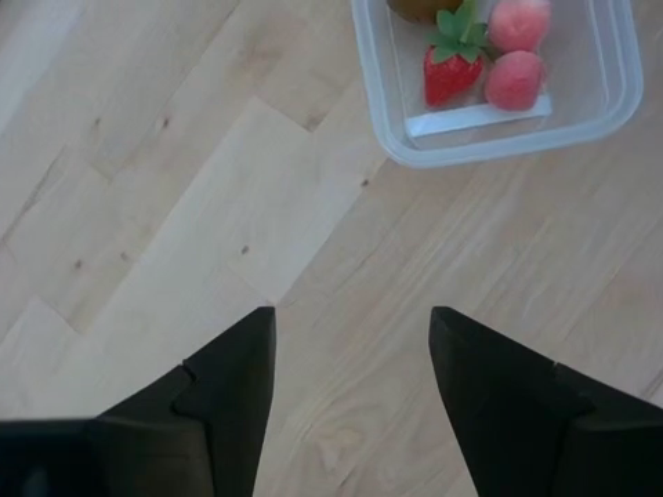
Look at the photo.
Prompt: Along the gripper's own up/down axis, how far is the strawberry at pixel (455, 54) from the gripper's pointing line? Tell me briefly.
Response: About 74 millimetres up.

